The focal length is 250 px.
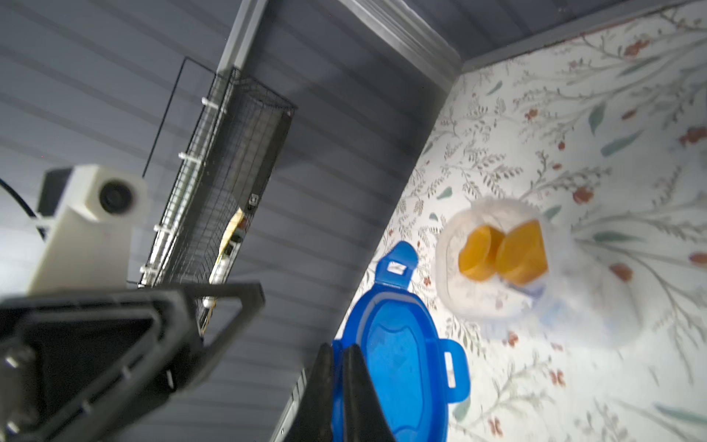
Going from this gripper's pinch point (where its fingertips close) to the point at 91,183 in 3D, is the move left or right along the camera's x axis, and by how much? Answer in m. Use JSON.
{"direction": "left", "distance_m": 0.133}

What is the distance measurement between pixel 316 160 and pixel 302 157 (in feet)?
0.090

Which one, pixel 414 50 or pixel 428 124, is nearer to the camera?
pixel 414 50

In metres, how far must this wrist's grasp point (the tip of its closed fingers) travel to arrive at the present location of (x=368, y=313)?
0.022

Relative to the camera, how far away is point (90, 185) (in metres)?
0.129

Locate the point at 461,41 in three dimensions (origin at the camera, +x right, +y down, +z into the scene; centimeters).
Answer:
(22.5, -31.0, 46.7)

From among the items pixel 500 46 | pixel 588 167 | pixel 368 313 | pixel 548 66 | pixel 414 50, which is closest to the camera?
pixel 368 313

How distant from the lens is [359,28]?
472 mm

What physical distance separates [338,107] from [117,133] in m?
0.372

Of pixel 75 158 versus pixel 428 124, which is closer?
pixel 75 158

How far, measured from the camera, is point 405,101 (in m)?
0.534

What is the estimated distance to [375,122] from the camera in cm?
52.4

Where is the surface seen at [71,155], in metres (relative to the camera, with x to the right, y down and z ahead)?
(-0.418, -0.087, 0.380)

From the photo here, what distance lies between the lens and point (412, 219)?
0.450 metres

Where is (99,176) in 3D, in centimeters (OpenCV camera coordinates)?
(-13.2, -2.1, 13.4)

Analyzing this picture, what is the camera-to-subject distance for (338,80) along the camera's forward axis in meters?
0.481

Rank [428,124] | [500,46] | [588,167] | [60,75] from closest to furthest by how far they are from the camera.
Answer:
[588,167] < [60,75] < [500,46] < [428,124]

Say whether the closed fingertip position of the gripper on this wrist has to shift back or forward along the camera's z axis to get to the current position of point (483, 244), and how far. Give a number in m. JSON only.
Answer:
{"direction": "forward", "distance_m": 0.085}

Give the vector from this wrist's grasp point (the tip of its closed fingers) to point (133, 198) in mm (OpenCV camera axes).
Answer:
(-130, -61, 59)

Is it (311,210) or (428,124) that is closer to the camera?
(311,210)

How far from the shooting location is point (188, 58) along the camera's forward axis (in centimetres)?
39.3

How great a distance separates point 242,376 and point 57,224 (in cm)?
57.3

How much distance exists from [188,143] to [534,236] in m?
0.461

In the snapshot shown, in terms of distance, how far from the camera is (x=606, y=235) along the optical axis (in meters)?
0.218

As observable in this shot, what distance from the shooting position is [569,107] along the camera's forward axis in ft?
0.921

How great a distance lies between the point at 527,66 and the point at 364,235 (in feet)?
1.293
